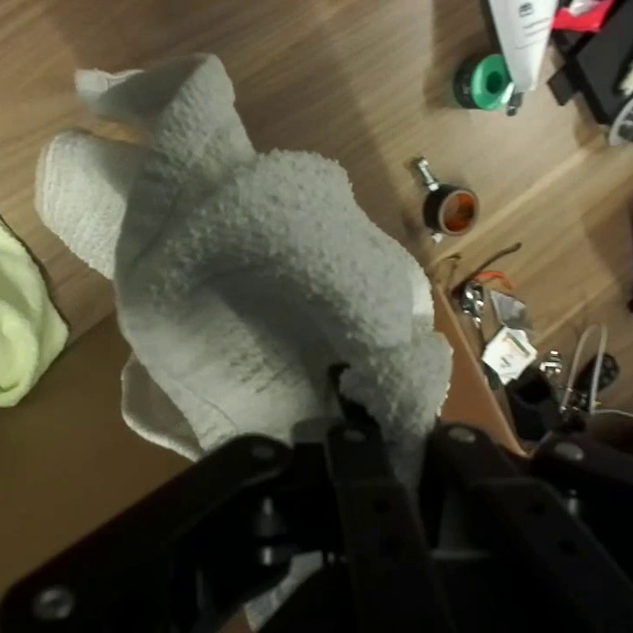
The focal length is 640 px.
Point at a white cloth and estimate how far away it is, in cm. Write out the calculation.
Pixel: (269, 288)
Edges: (121, 328), (372, 224)
Apparent span = √((372 - 121)² + (328 - 224)²) = 272 px
Real span ≈ 6.6 cm
Depth = focal length × real span / apparent span = 640 × 6.6 / 272 = 15.5 cm
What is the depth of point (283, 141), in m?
0.57
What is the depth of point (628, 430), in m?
0.87
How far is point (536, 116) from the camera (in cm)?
65.1
